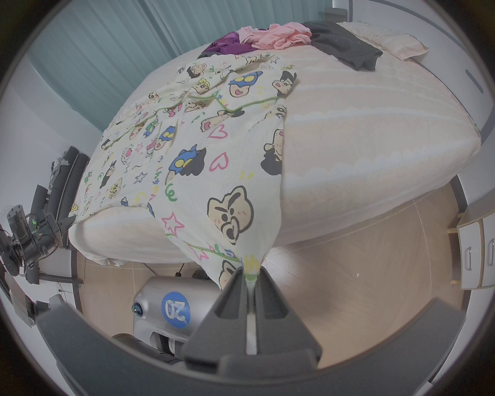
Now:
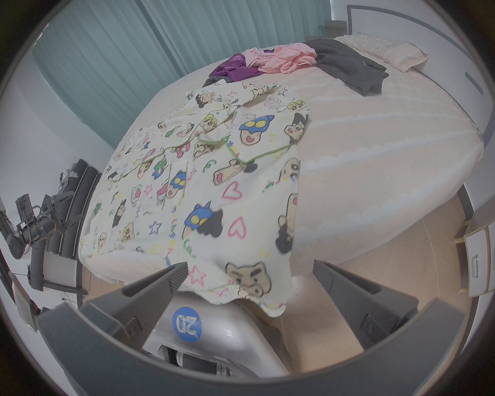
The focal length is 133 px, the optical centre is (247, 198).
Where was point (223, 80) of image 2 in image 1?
[215, 55]
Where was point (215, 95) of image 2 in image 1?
[206, 66]
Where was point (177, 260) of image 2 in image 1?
[158, 205]
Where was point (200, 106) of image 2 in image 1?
[192, 77]
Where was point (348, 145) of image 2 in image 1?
[336, 101]
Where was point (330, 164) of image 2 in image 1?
[317, 113]
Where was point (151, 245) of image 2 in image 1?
[135, 194]
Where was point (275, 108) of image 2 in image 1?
[267, 73]
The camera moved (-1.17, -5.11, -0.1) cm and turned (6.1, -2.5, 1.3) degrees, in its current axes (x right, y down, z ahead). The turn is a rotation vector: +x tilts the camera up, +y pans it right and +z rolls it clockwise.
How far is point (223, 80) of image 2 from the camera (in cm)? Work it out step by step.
In image 1: (215, 55)
Lens distortion: too large to triangulate
Estimated depth ≈ 34.8 cm
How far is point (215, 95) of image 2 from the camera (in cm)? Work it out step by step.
In image 1: (206, 66)
Lens distortion: too large to triangulate
Estimated depth ≈ 28.0 cm
